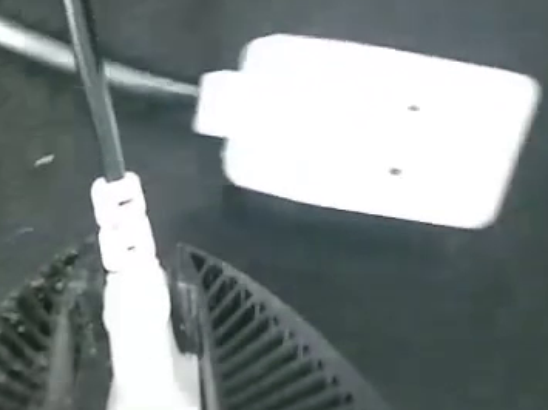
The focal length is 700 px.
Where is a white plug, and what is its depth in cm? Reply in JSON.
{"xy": [155, 396], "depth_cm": 11.9}
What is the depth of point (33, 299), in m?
0.112
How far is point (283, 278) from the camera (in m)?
0.154
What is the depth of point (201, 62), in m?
0.141
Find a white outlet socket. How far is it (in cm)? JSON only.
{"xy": [329, 124], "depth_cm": 12.8}
